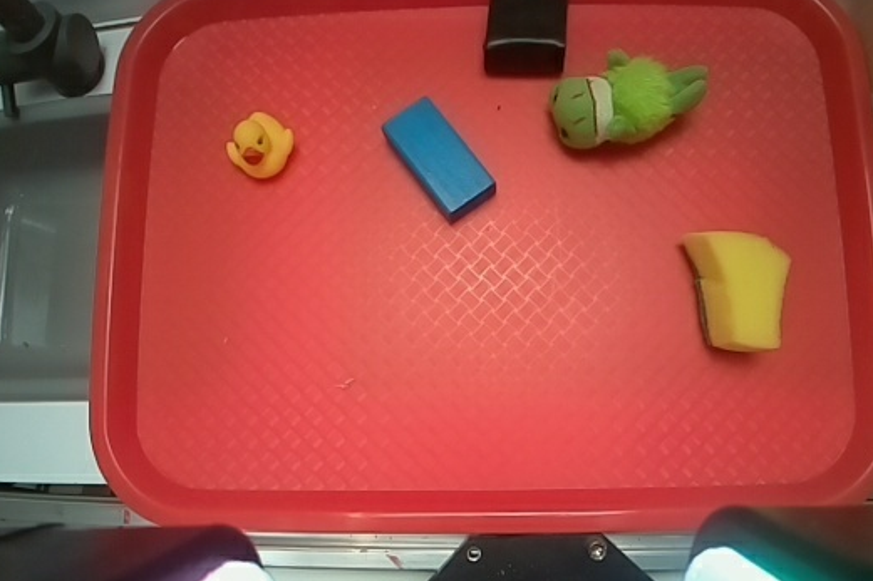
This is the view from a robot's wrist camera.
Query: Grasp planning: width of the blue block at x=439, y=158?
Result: 31 mm.
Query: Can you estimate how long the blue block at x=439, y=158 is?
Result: 65 mm.
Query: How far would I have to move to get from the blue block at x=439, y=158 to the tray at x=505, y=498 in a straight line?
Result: 177 mm.
